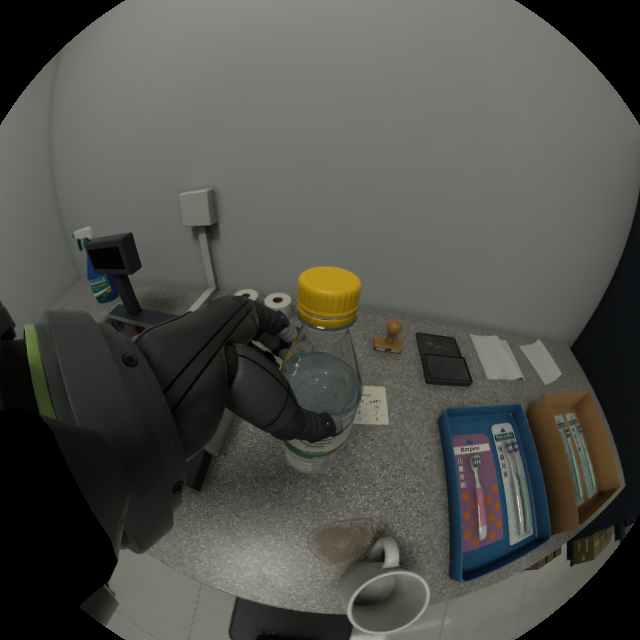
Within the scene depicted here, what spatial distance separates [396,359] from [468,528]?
351 millimetres

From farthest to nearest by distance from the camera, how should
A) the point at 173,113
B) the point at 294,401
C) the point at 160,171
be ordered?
the point at 160,171, the point at 173,113, the point at 294,401

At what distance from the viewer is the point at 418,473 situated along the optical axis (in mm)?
261

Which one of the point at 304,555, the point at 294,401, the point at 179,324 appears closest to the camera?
the point at 179,324

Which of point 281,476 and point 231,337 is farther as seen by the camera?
point 281,476

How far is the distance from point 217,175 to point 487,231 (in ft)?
2.04

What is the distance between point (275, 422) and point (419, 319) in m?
0.55

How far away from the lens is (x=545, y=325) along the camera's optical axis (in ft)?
1.61

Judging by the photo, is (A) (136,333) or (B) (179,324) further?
(A) (136,333)

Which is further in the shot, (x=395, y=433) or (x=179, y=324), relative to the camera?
(x=395, y=433)

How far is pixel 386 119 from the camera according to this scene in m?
0.29

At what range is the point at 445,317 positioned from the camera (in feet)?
1.80

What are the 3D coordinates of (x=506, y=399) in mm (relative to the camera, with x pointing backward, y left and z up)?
(-353, -407, -173)

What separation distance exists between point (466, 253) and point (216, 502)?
0.66 m

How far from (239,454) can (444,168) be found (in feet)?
2.03

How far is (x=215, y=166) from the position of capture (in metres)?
0.39

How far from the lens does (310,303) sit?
0.10 metres

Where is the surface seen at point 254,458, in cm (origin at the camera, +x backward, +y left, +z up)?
(-27.4, 9.5, -20.0)

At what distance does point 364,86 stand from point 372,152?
0.14 m

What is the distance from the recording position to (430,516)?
0.672 ft

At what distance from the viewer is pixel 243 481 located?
0.24 meters

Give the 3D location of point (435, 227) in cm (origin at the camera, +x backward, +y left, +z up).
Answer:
(-41.2, -24.7, 19.8)

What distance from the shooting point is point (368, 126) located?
0.31 m
